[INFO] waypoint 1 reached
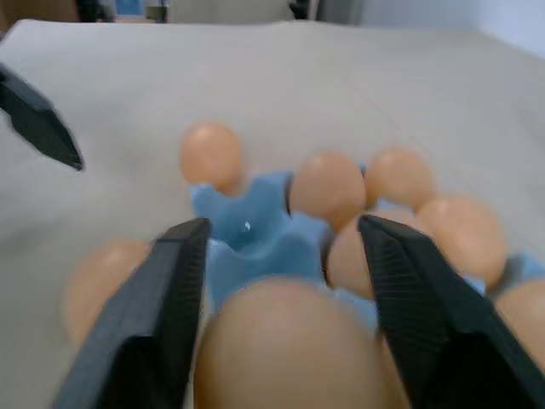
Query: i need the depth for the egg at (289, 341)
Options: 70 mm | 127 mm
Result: 70 mm
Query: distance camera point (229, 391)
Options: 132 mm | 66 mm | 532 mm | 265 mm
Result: 66 mm
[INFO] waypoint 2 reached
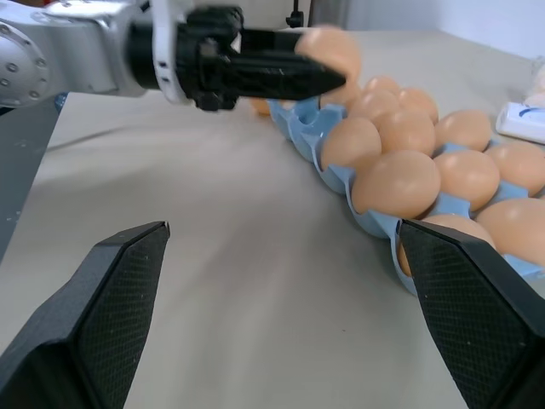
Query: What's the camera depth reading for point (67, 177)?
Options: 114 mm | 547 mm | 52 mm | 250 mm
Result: 250 mm
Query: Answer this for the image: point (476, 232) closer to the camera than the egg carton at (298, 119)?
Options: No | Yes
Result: Yes
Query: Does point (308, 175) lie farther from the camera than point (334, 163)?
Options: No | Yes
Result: Yes
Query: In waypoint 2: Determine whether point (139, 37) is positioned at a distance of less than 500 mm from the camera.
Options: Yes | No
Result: Yes
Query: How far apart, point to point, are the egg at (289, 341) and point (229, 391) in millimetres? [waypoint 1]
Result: 15 mm.
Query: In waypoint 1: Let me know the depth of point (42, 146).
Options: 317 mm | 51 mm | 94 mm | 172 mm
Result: 172 mm
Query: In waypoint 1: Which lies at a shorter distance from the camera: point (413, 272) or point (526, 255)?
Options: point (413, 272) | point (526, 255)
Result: point (413, 272)
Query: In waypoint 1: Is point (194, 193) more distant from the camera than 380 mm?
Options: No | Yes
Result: No
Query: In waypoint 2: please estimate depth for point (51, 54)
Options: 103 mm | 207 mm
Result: 207 mm
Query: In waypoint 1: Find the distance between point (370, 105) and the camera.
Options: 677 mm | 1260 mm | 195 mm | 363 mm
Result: 363 mm
